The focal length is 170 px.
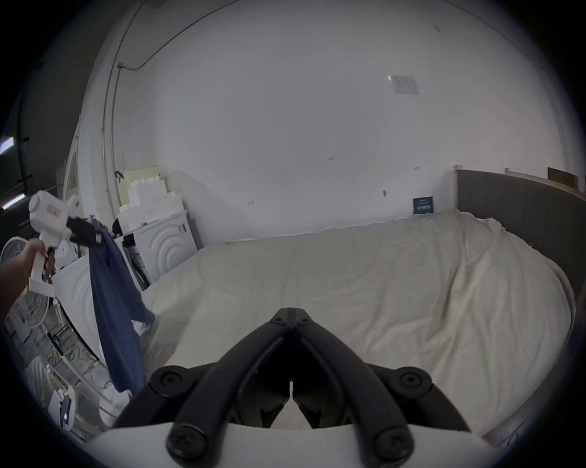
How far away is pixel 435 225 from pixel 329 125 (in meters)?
0.908

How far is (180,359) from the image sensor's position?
32.9 centimetres

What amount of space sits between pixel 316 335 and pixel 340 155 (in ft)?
3.871

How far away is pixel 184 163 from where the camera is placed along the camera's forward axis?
1.295 meters

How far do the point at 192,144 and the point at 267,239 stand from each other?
1.092 metres

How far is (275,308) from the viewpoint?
19.64 inches

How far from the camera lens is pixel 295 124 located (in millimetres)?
1040

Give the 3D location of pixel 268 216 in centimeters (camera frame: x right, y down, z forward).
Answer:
(-18.5, -13.5, 129.9)

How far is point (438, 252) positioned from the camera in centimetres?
53.3

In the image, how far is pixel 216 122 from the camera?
112.1cm

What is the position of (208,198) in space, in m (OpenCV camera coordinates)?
(-0.727, -0.311, 1.358)

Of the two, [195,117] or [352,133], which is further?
[195,117]

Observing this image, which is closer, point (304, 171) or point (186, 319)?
point (186, 319)

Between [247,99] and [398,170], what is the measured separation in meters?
1.221

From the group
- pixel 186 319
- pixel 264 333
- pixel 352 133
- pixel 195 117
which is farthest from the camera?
pixel 195 117

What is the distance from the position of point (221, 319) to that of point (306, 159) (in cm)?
105.6

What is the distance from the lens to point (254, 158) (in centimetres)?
117.6

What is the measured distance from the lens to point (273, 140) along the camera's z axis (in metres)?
1.105

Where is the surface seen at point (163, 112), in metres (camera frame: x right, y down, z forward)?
(-1.336, -1.252, 1.151)

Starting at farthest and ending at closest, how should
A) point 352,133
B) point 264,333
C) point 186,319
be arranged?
point 352,133 > point 186,319 > point 264,333

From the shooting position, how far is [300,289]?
1.852 feet

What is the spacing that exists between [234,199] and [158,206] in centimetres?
62.7

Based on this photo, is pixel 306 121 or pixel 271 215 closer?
pixel 306 121
